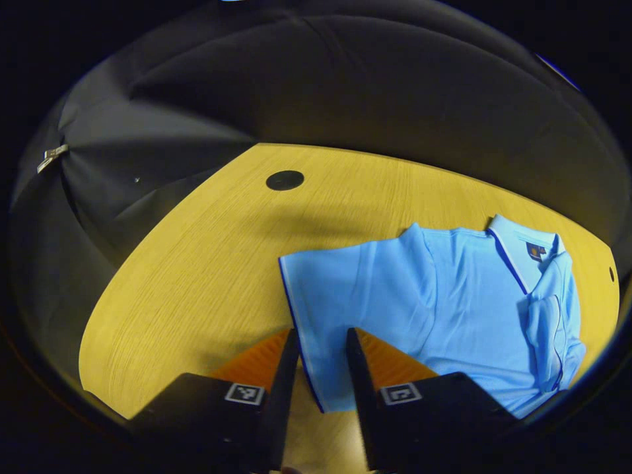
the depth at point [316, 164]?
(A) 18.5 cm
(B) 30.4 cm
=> B
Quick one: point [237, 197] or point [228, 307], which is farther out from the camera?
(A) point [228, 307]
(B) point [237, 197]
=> B
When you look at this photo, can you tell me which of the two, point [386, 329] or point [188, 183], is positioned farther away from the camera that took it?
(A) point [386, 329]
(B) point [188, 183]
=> B
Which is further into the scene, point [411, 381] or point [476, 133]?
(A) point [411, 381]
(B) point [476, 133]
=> B
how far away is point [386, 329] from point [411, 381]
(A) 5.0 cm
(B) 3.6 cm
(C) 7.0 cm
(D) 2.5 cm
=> C
